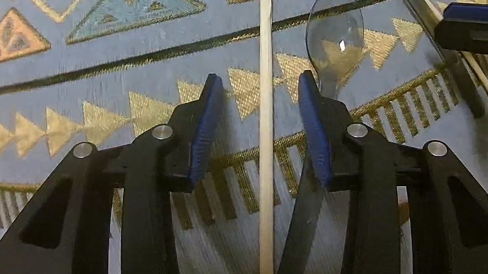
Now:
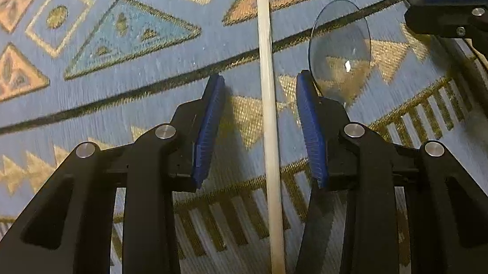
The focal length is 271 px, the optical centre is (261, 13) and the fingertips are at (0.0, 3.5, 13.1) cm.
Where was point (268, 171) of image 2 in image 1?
[262, 147]
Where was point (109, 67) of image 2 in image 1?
[113, 34]
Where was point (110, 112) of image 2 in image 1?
[109, 77]
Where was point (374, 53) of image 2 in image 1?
[367, 41]
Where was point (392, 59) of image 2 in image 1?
[383, 48]
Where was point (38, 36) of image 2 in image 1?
[43, 2]
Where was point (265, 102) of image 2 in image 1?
[262, 79]
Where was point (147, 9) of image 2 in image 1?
out of view
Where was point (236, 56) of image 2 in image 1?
[238, 32]
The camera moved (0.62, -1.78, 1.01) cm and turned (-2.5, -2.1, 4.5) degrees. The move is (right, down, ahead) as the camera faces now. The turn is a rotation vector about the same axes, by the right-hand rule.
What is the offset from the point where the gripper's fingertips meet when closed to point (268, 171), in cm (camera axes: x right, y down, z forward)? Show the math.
Match in image 1: (262, 147)
Lens distortion: too large to triangulate
Depth by eye ≈ 11.1 cm
Right of the camera ≈ 0.3 cm
Down from the camera ≈ 7.3 cm
Offset = (right, down, depth) - fingertips = (0.3, 7.3, 11.1) - (0.0, 3.5, 13.1) = (0.3, 3.8, -2.0) cm
Between the fingers? no
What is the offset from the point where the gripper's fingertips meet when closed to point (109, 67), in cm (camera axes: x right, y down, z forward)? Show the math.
Match in image 1: (113, 34)
Lens distortion: too large to triangulate
Depth by eye ≈ 13.2 cm
Right of the camera ≈ -8.5 cm
Down from the camera ≈ 3.0 cm
Offset = (right, down, depth) - fingertips = (-8.5, 3.0, 13.2) - (0.0, 3.5, 13.1) = (-8.5, -0.5, 0.1) cm
Between the fingers? no
